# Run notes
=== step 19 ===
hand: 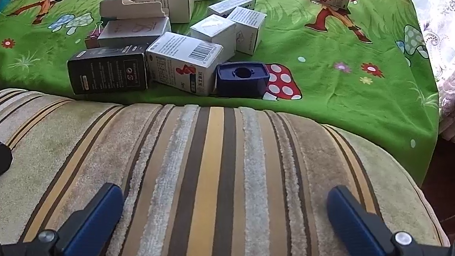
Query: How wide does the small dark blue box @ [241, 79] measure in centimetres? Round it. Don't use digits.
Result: five centimetres
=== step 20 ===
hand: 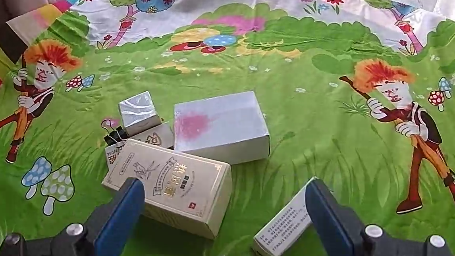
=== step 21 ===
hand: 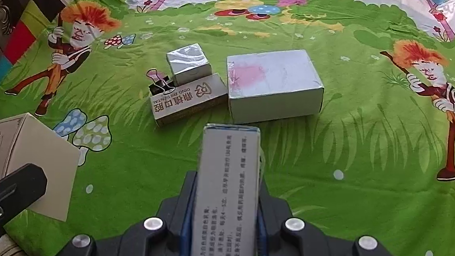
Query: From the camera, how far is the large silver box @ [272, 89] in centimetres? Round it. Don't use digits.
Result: twenty-two centimetres
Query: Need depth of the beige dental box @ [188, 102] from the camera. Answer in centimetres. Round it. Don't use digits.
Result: twenty-four centimetres
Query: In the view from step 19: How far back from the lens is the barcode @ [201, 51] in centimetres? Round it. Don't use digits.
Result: twenty-three centimetres
